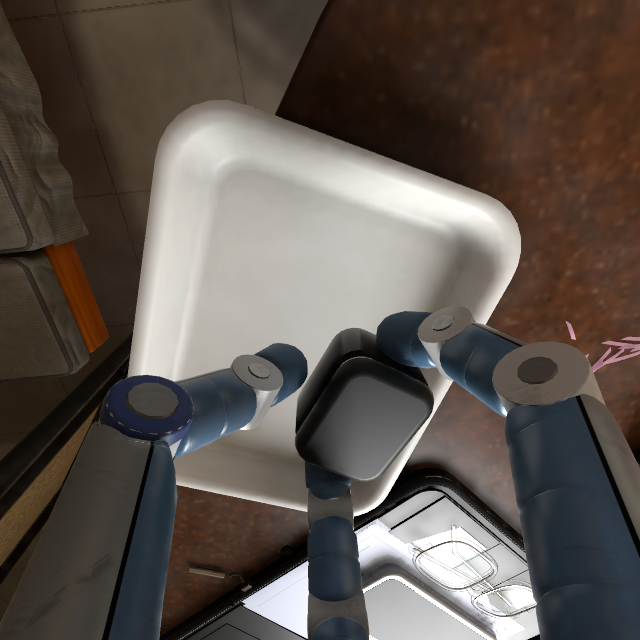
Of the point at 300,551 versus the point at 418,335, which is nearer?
the point at 418,335

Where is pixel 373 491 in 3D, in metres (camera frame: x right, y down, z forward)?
(0.034, 0.110, 0.229)

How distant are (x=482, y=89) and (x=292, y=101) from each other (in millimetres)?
84

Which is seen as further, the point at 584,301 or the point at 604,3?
the point at 584,301

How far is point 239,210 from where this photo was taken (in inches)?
6.85

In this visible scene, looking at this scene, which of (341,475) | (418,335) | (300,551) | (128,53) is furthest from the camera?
(128,53)

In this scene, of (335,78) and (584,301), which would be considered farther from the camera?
(584,301)

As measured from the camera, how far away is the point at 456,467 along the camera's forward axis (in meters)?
0.253

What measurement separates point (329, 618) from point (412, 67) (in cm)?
20.5

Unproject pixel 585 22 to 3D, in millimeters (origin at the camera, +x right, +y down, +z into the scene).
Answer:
(110, -124, 148)

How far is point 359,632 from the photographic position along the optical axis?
100 millimetres

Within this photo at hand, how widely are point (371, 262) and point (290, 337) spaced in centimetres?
6.2

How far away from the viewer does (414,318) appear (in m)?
0.113

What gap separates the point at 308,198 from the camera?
6.78 inches

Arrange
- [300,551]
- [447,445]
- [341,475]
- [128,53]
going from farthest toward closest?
[128,53], [300,551], [447,445], [341,475]

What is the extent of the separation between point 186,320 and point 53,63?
969 mm

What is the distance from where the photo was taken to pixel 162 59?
2.591ft

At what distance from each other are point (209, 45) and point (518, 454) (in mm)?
990

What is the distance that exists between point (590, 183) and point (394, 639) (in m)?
0.376

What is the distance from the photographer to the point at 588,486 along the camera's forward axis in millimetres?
52

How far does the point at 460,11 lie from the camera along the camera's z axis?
146 millimetres

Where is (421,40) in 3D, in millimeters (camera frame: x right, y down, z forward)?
(43, -117, 150)

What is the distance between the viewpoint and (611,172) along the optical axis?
17.3 cm
